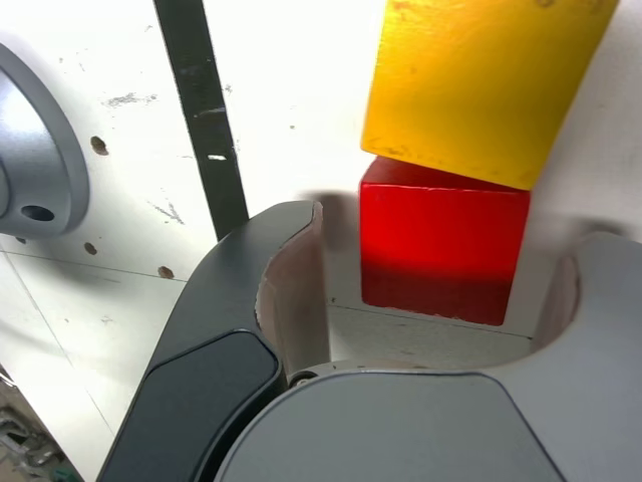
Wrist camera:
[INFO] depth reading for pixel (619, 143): 11.0 cm
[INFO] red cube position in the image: (435, 246)
